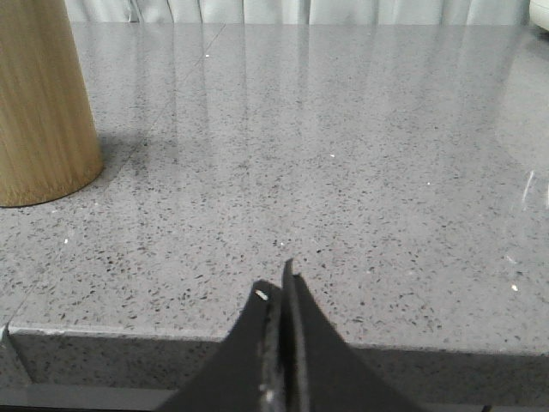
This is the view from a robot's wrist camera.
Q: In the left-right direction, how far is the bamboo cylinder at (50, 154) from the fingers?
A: left by 13.2 cm
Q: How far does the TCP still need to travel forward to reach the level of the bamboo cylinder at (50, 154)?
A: 14.0 cm
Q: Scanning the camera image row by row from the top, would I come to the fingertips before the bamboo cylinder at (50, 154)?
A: no
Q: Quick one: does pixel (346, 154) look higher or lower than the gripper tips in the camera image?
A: higher
